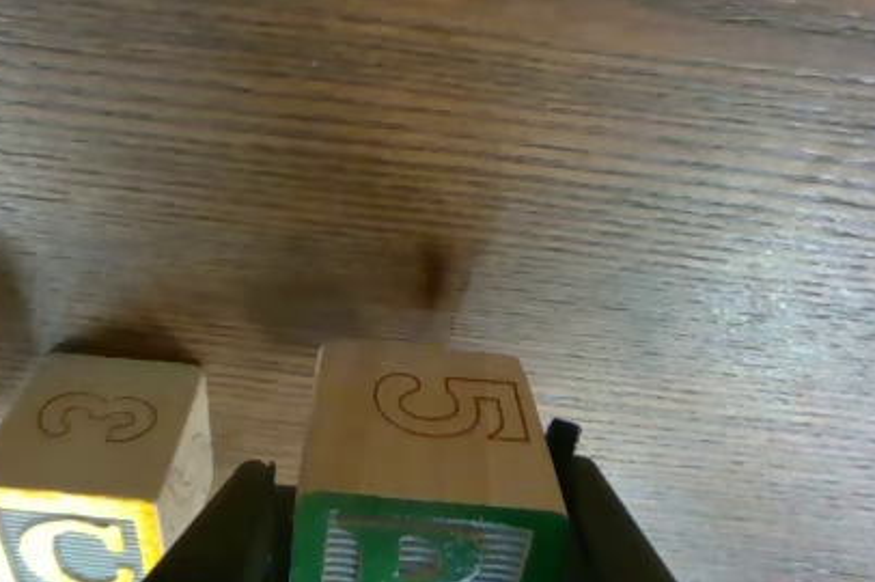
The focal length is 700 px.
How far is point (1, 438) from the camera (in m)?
0.11
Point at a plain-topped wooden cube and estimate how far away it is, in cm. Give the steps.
Pixel: (432, 518)
Opposite edges: (298, 489), (559, 489)
Apparent size = 559 - 298 = 261 px
True size ~ 2.9 cm
Depth = focal length * true size / apparent size = 700 * 2.9 / 261 = 7.8 cm
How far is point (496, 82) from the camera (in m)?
0.10
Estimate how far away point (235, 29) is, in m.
0.10
